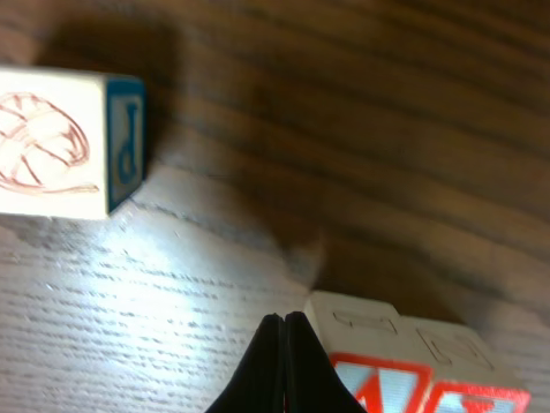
what's the gap in depth from point [29, 162] to point [366, 46] -> With point [29, 162] set to zero depth, point [366, 46] sits at 2.6 cm.
Let me know the depth of point [141, 195]. -> The distance from the camera to point [141, 195] is 10.8 cm.
Find the distance between point [286, 354] and the camera. -> From the lens, point [286, 354] is about 7.3 cm away.
